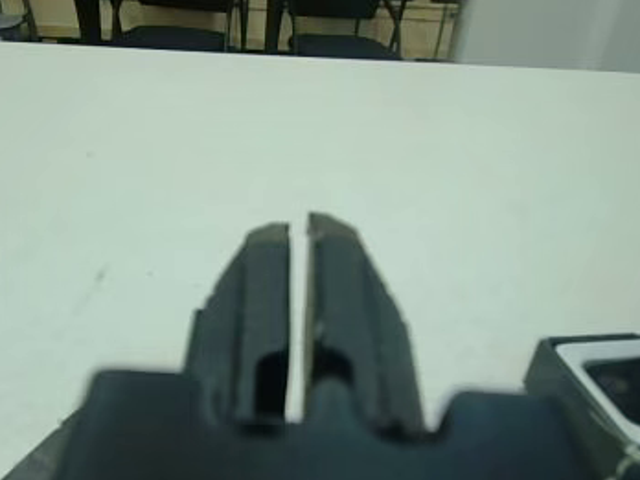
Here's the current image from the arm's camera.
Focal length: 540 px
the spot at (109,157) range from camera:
13.7 inches
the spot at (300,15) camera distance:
95.4 inches
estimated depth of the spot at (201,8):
94.6 inches
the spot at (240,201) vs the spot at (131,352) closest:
The spot at (131,352)
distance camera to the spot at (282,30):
96.9 inches
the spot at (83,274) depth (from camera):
9.1 inches
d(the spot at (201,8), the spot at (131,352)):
97.9 inches
